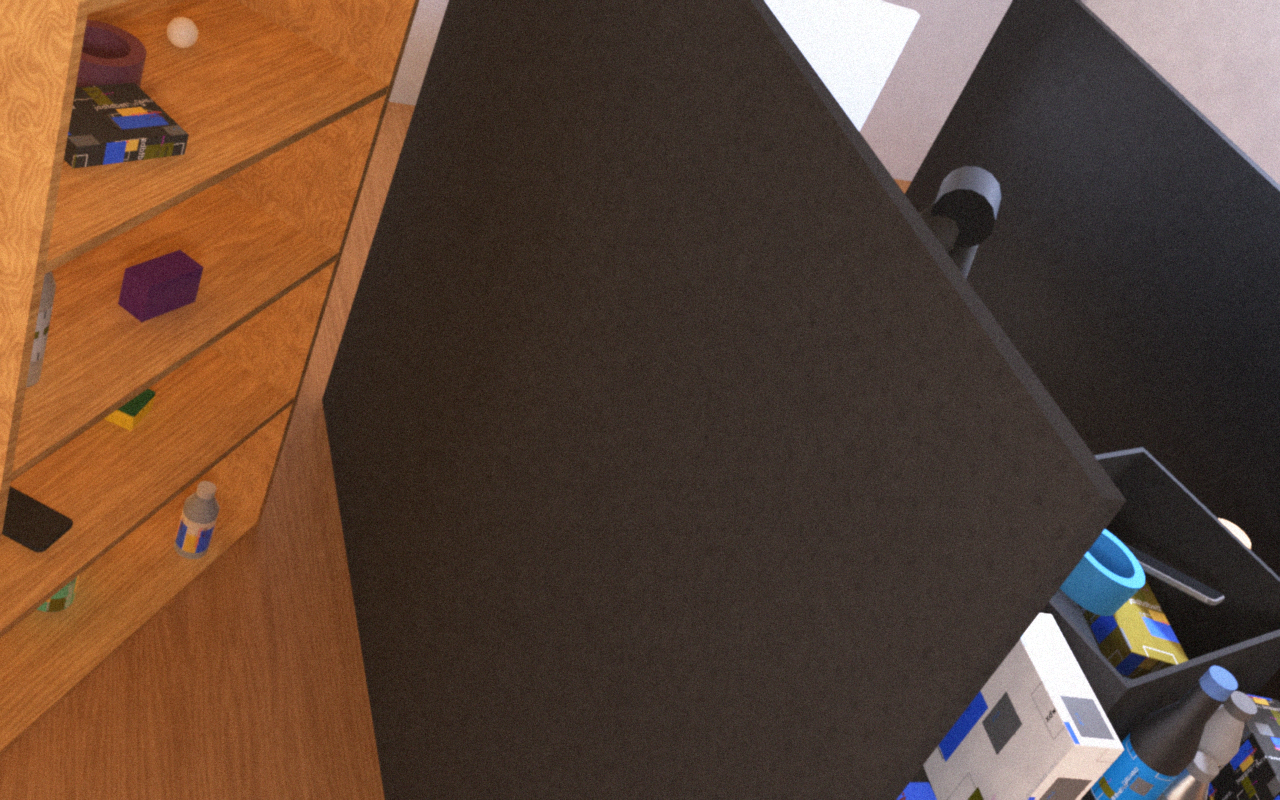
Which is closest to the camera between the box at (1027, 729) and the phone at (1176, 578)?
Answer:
box
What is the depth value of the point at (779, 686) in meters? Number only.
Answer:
1.23
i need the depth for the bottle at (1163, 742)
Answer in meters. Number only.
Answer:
1.41
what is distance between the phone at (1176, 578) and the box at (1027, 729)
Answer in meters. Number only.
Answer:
0.43
